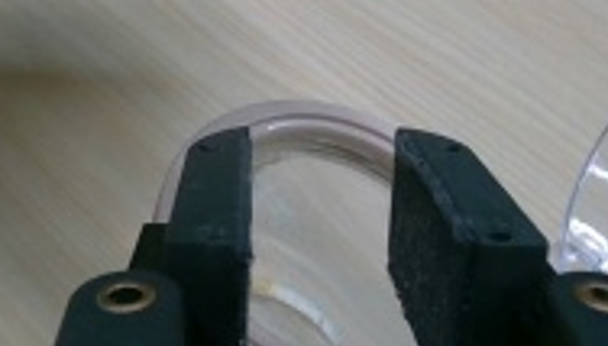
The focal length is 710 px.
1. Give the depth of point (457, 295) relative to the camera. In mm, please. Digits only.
78
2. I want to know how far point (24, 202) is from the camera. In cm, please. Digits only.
24.6
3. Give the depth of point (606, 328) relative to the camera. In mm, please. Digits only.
68
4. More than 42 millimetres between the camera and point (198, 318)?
Yes.
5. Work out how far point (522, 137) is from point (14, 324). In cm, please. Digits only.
24.3
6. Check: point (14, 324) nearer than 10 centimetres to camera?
No.
